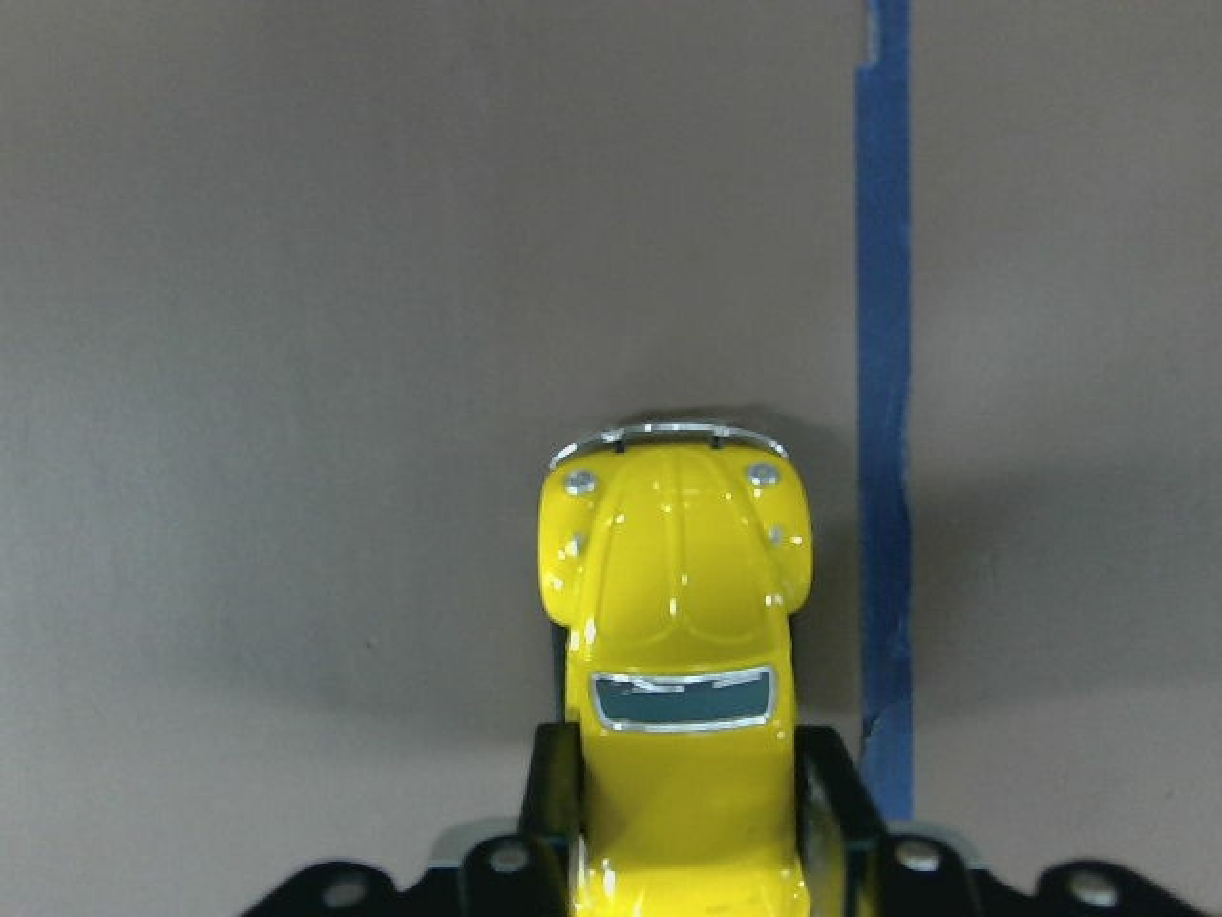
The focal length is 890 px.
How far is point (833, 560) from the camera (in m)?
0.171
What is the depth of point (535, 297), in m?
0.162
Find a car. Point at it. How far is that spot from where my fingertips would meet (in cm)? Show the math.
Where the fingertips would meet: pixel (684, 779), depth: about 16.0 cm
Car: pixel (676, 545), depth: about 14.7 cm
Ahead = object depth - fingertip depth = 14.7 - 16.0 = -1.3 cm
Right of the fingertips: about -0.2 cm
Down from the fingertips: about -4.4 cm
Distance = sqrt(ahead^2 + right^2 + down^2) = sqrt((-1.3)^2 + (-0.2)^2 + (-4.4)^2) = 4.6 cm
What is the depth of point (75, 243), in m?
0.159
